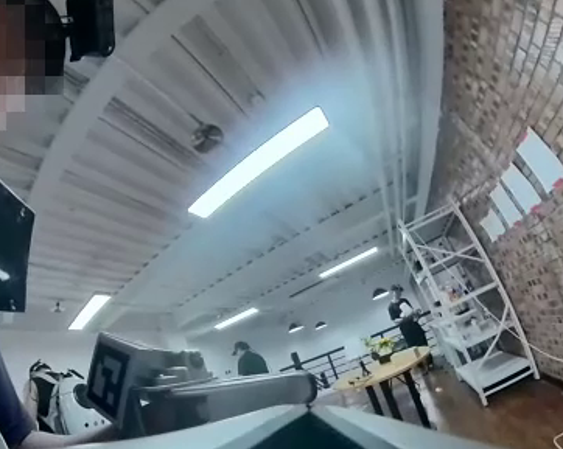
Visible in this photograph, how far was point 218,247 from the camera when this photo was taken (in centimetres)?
336.8

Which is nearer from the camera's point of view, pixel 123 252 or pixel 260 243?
pixel 123 252

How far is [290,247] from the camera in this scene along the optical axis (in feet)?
12.418

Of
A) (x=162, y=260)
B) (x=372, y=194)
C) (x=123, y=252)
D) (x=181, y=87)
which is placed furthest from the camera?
(x=372, y=194)

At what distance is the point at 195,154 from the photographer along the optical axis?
209.7cm

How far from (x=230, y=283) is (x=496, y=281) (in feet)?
12.757

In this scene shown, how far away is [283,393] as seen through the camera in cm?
12.9

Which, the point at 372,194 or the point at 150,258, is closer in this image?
the point at 150,258

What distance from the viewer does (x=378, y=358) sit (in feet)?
5.990

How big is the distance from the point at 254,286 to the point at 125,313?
8.324 ft

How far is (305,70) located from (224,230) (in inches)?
80.93

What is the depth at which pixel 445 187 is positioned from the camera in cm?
209.6

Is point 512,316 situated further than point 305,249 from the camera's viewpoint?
No

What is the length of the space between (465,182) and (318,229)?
2.265m

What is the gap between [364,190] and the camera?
3.295 m

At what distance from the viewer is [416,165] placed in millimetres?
2711

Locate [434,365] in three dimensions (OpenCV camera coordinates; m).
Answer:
(2.471, 2.178, 2.801)

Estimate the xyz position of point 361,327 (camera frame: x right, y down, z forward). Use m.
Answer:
(1.425, 1.797, 3.719)

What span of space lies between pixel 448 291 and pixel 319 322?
105.90 inches

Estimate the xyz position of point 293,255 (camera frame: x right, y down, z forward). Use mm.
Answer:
(182, 490, 3727)

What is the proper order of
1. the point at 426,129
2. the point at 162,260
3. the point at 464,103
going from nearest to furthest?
the point at 464,103, the point at 426,129, the point at 162,260

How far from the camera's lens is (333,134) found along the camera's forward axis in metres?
2.348

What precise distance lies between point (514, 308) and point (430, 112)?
1.858 m
